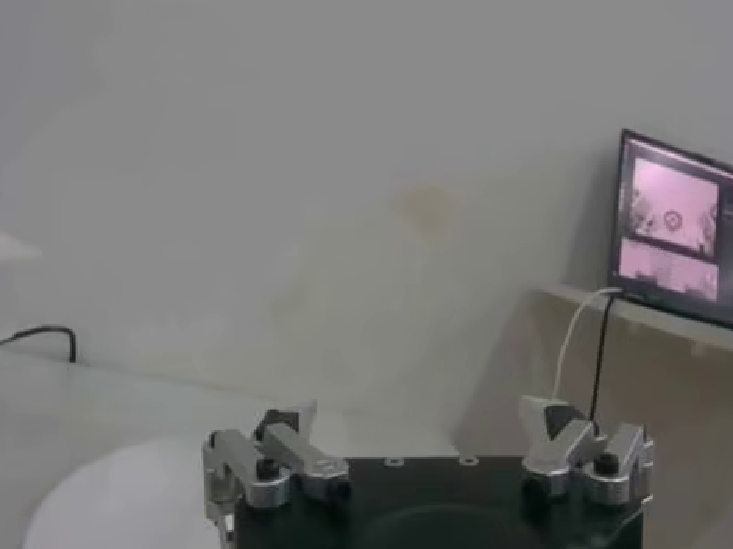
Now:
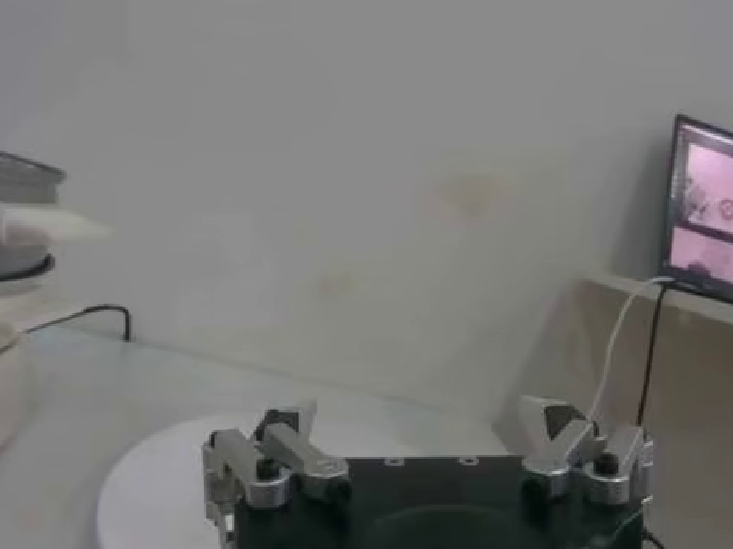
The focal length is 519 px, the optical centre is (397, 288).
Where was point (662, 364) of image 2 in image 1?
[613, 372]
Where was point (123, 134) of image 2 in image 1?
[66, 148]
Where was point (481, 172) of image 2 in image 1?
[435, 185]
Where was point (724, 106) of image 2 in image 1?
[667, 122]
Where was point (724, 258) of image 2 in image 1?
[669, 267]
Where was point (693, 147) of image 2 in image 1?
[639, 161]
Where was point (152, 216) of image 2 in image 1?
[97, 231]
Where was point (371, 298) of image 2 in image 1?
[327, 312]
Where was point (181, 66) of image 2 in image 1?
[127, 78]
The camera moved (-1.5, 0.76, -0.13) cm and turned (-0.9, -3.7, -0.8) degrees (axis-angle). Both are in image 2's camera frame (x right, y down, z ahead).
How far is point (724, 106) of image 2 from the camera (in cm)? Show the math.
Same point in image 1: (667, 122)
Lens distortion: small
With the camera's turn undone = (667, 122) rotated by (0.9, 3.7, 0.8) degrees = (715, 111)
Disparity in x = 715 - 724 = -9 px, too small to triangulate
Depth by eye ~ 75.8 cm
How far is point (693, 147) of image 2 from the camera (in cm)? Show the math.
Same point in image 1: (639, 161)
Lens distortion: small
With the camera's turn undone = (639, 161) rotated by (0.9, 3.7, 0.8) degrees = (684, 152)
Disparity in x = 684 - 693 = -9 px, too small to triangulate
Depth by eye ~ 71.4 cm
